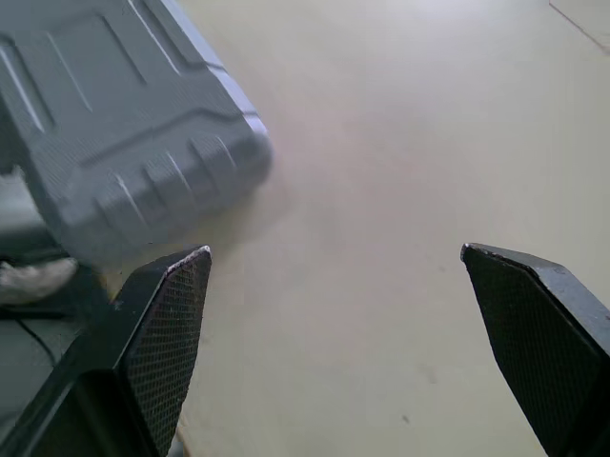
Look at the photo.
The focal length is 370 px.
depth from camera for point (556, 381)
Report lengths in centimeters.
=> About 6.5 cm from the camera.
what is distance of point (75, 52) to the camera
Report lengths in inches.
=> About 7.8 in.
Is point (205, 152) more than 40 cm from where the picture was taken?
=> No.
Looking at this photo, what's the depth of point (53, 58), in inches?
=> The camera is 7.7 in from point (53, 58).
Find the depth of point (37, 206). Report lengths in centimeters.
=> About 17.3 cm from the camera.
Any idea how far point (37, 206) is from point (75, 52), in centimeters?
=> I'd say 8.8 cm.
